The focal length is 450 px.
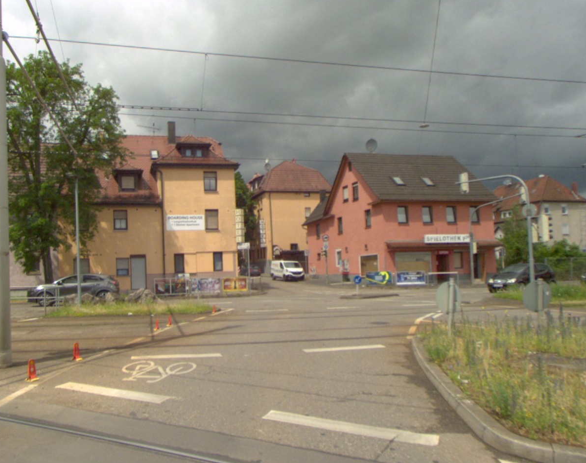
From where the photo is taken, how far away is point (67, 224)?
25938 millimetres

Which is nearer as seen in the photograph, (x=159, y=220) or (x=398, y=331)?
(x=398, y=331)

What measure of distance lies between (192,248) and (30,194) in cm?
1061

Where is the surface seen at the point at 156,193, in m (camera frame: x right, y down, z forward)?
(-9.08, -2.50, 28.62)

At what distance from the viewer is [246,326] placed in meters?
11.4

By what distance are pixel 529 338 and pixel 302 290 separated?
956 inches

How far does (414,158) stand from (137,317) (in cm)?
3197

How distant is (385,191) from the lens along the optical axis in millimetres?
35044

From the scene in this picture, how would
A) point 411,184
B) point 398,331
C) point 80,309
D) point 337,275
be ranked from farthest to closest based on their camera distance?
1. point 337,275
2. point 411,184
3. point 80,309
4. point 398,331

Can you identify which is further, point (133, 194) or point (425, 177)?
point (425, 177)

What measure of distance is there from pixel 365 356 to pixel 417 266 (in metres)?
28.1

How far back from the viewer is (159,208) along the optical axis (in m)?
28.1

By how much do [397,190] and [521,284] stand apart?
1294 centimetres

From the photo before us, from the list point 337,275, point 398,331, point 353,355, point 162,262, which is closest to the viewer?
point 353,355

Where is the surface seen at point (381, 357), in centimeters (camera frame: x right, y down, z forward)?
(150, 223, 800)

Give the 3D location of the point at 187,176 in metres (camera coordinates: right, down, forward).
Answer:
(-7.08, -3.62, 29.01)

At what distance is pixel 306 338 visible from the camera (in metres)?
10.0

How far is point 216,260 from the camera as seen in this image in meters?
29.3

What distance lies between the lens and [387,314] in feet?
50.6

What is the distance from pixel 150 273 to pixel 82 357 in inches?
810

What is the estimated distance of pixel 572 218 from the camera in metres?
73.1

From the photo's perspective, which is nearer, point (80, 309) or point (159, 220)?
point (80, 309)

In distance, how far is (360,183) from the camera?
3756cm
